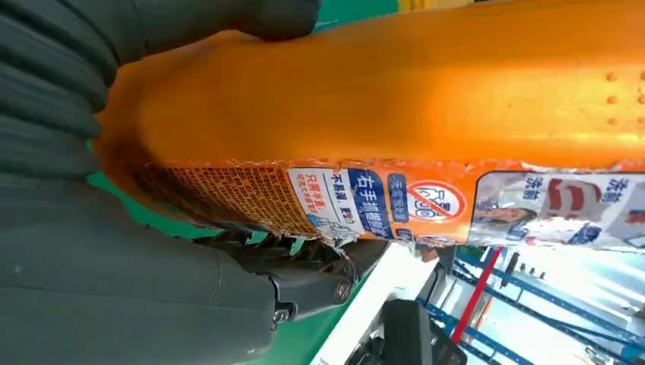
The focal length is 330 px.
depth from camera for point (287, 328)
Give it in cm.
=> 56.0 centimeters
